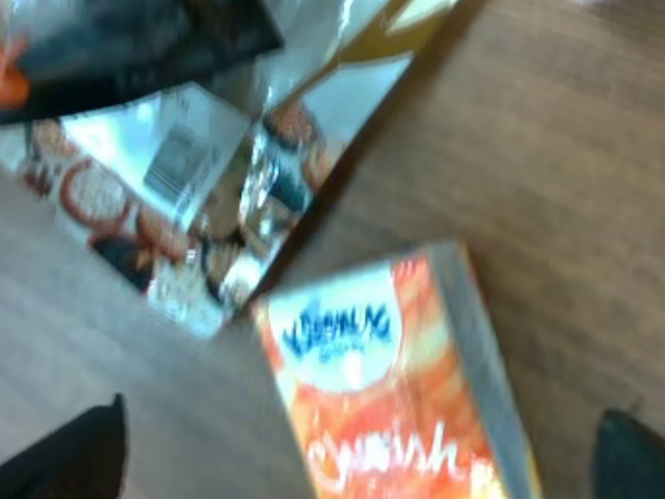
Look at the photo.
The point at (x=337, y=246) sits 17 centimetres from the camera.
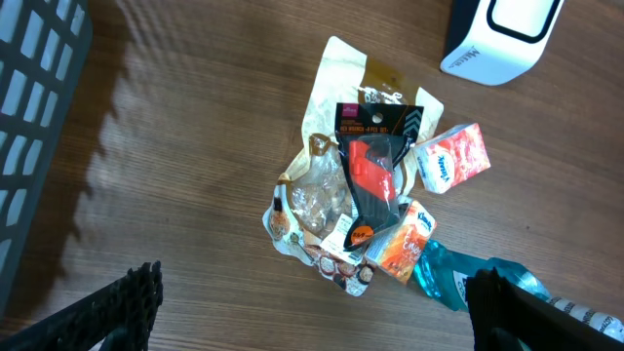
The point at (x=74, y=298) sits 27 centimetres from the camera.
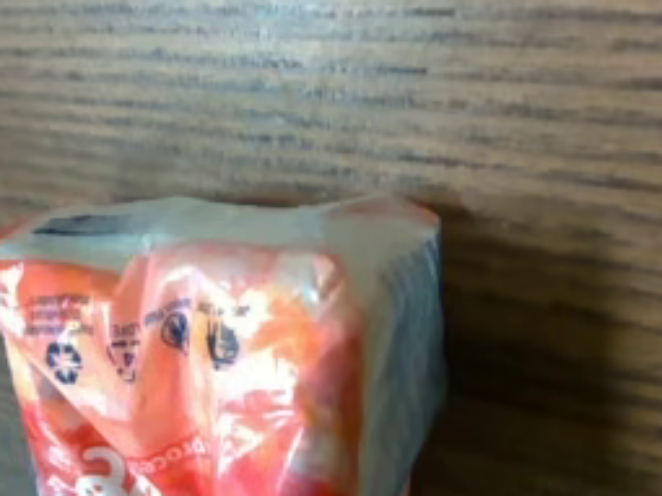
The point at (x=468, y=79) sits 9 centimetres from the camera.
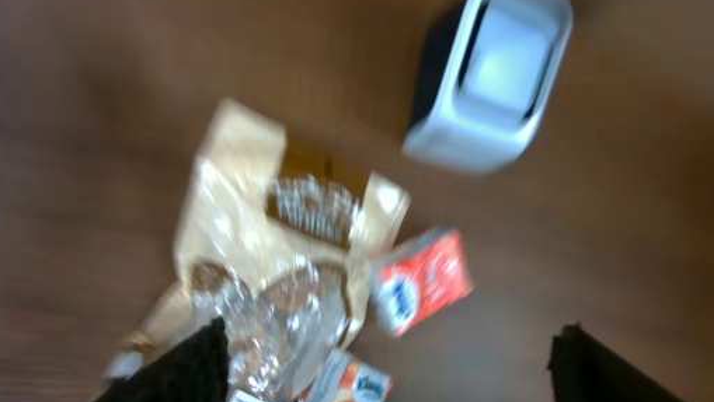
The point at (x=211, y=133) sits 31 centimetres from the camera.
